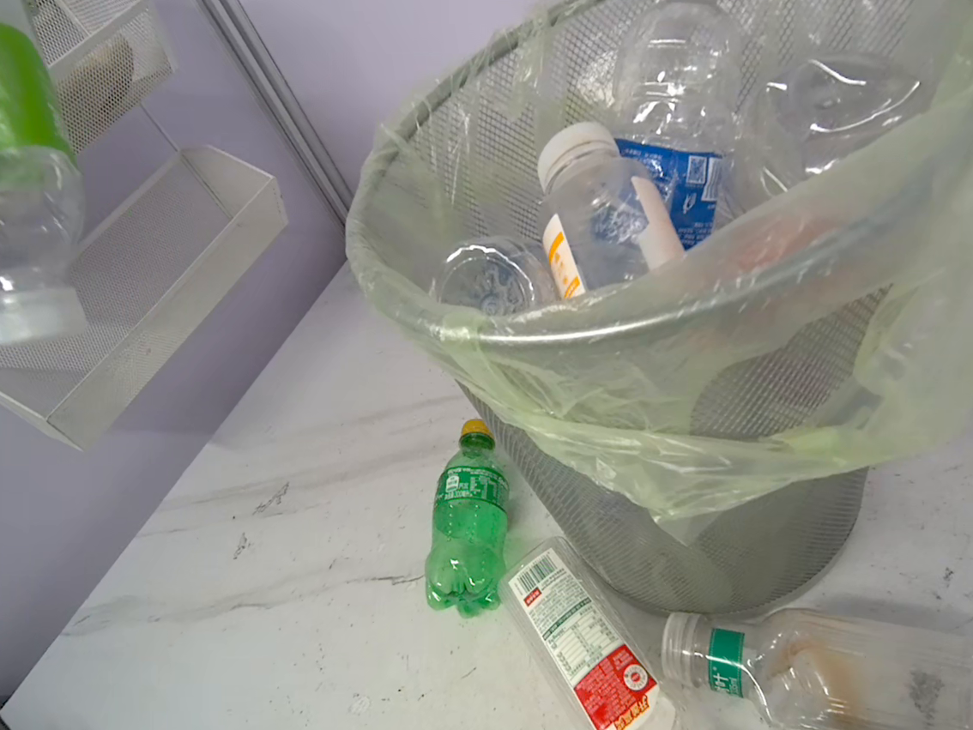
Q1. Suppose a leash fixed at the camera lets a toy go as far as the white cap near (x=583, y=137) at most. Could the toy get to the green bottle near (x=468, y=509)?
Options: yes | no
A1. no

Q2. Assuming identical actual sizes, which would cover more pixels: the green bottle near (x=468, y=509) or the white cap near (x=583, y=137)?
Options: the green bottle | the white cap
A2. the white cap

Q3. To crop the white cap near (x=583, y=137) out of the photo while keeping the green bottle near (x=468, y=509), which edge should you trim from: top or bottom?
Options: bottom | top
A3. top

